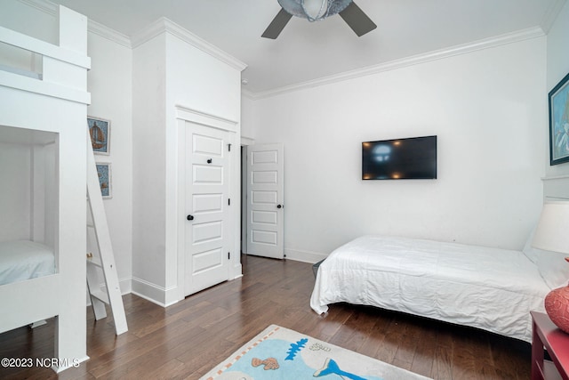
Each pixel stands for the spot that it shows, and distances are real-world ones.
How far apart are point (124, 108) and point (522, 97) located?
4.74 meters

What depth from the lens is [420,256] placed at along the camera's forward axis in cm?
263

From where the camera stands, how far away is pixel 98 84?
2920 mm

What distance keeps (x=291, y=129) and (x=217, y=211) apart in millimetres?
2106

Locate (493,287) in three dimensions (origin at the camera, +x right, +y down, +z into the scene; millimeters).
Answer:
(1660, 776, 2053)

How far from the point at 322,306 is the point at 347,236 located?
1644 mm

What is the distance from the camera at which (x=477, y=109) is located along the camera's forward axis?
128 inches

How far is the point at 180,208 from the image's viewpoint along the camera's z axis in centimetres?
301

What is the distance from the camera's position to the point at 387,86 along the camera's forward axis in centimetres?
381

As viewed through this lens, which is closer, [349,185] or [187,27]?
[187,27]

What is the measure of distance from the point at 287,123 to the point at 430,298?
3494 mm

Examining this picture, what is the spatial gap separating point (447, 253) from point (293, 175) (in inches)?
104

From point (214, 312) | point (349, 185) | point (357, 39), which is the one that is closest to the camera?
point (214, 312)

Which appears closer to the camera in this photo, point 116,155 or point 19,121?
point 19,121

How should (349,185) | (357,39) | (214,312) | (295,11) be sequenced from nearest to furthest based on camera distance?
(295,11), (214,312), (357,39), (349,185)

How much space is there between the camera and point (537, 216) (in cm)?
298

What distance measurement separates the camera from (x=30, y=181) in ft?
8.20

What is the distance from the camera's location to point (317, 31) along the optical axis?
3004 millimetres

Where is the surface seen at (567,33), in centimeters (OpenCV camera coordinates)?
(264, -146, 242)

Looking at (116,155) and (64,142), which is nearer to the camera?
(64,142)

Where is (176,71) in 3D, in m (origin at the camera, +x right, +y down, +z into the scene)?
(-1.23, -1.35, 2.95)

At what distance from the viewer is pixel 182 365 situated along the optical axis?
6.14ft

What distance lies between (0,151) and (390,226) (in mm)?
4451
